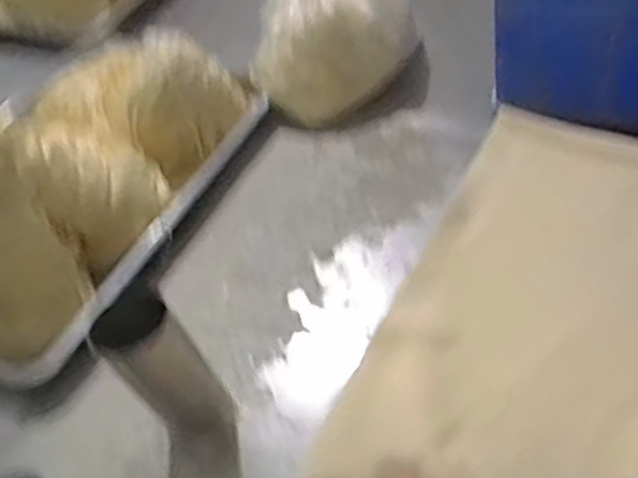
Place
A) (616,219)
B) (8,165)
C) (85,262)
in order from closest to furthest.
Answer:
(616,219)
(8,165)
(85,262)

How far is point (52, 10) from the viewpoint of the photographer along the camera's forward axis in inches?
52.19

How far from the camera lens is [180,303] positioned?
865mm

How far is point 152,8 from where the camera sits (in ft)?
5.067

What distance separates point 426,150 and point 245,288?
1.124 ft

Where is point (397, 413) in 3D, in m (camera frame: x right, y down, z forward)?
(0.070, 0.155, 0.574)

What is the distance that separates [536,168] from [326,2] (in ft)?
1.435

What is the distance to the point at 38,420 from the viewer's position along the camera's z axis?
32.26 inches

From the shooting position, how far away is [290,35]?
101.8 cm

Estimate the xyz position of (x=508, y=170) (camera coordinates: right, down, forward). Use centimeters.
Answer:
(22.0, -7.7, 75.0)

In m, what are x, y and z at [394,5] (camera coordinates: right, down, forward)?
(0.123, -0.354, 1.061)

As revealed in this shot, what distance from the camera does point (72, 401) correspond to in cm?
83.0

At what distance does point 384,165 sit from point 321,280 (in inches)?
8.74

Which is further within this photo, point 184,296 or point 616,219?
point 184,296

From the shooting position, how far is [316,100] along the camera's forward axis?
1045 millimetres

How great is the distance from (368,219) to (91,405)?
16.29 inches

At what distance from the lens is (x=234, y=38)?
4.414ft

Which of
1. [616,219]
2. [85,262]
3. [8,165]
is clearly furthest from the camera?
[85,262]

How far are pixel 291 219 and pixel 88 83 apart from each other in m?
0.358

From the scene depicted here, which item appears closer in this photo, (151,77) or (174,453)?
(174,453)

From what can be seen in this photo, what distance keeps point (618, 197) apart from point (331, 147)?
45.5 cm

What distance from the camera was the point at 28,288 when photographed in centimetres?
85.7

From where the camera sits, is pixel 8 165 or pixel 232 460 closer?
pixel 232 460
